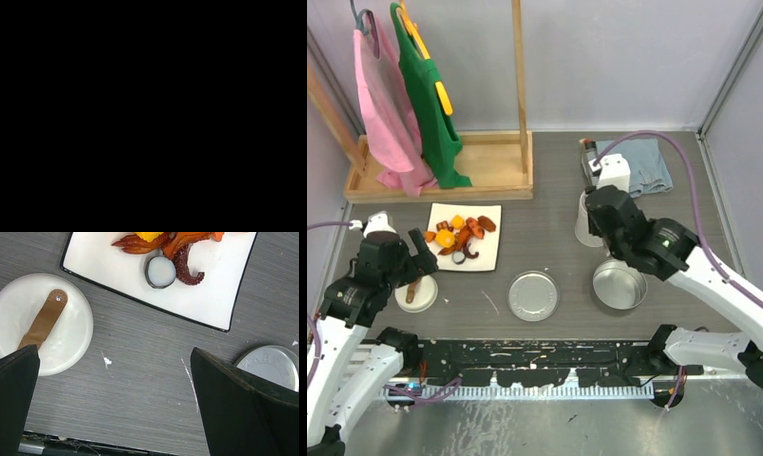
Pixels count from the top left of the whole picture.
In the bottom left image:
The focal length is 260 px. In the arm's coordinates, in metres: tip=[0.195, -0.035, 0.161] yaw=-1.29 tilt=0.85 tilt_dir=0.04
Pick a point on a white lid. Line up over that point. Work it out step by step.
White lid: pixel (68, 334)
Going straight down, the gripper lands at: (83, 330)
Error right in the picture: about -0.017 m
Error up in the picture: about -0.004 m
Picture right, in the arm's axes = (cos(yaw), sin(yaw)) = (cos(-1.29), sin(-1.29)) = (0.277, -0.961)
Picture up, in the arm's axes = (-sin(yaw), cos(yaw)) = (0.961, 0.277)
Move = error right * picture right + error up * picture up = -0.017 * (0.277, -0.961) + (-0.004) * (0.961, 0.277) = (-0.009, 0.015) m
Target = tip + move = (0.195, -0.035) + (-0.009, 0.015) = (0.186, -0.020) m
Distance to move = sqrt((-0.009)^2 + 0.015^2) = 0.017 m
Lined up before the move (within 0.02 m)? 0.017 < 0.02, so yes
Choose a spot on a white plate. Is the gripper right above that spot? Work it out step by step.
White plate: pixel (105, 236)
Going straight down, the gripper lands at: (83, 330)
Error right in the picture: about 0.024 m
Error up in the picture: about 0.101 m
Picture right, in the arm's axes = (cos(yaw), sin(yaw)) = (cos(-1.29), sin(-1.29)) = (0.277, -0.961)
Picture up, in the arm's axes = (-sin(yaw), cos(yaw)) = (0.961, 0.277)
Move = error right * picture right + error up * picture up = 0.024 * (0.277, -0.961) + 0.101 * (0.961, 0.277) = (0.104, 0.005) m
Target = tip + move = (0.195, -0.035) + (0.104, 0.005) = (0.299, -0.030) m
Distance to move = sqrt(0.104^2 + 0.005^2) = 0.104 m
Lined up (within 0.02 m)? 0.104 >= 0.02, so no
